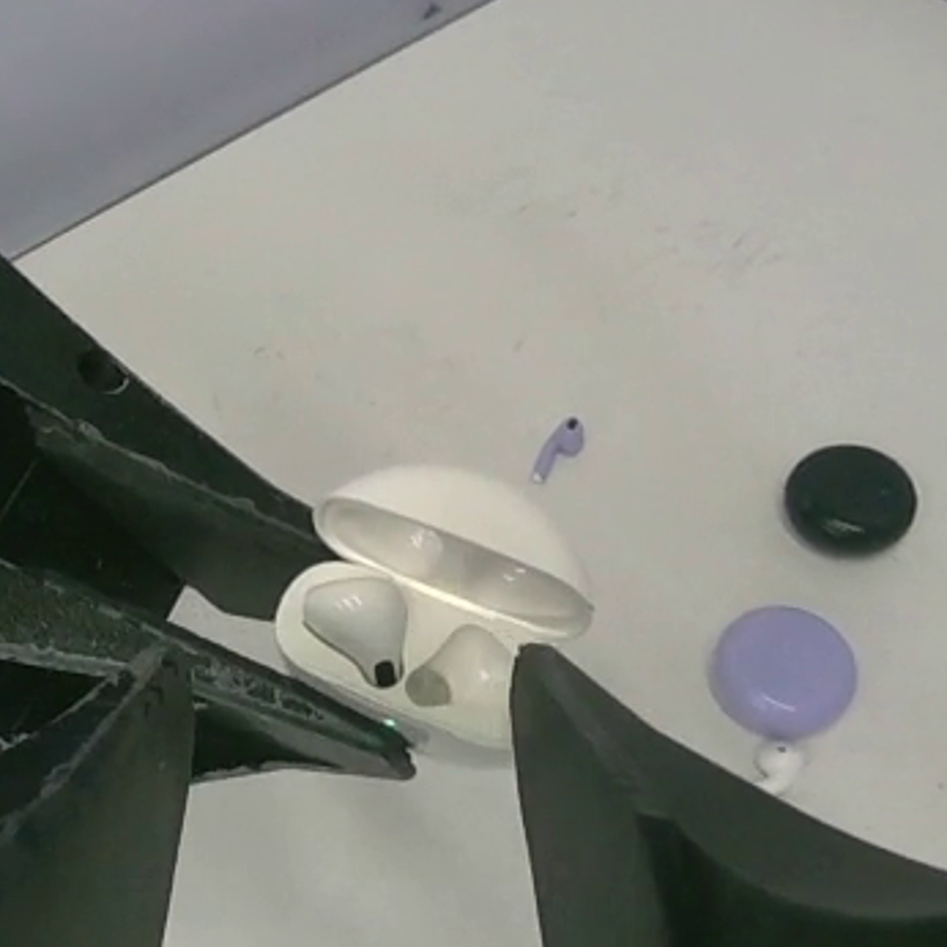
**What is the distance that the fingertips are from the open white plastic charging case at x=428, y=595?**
26 millimetres

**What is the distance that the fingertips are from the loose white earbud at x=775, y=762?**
278 millimetres

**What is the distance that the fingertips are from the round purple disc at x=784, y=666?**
279 millimetres

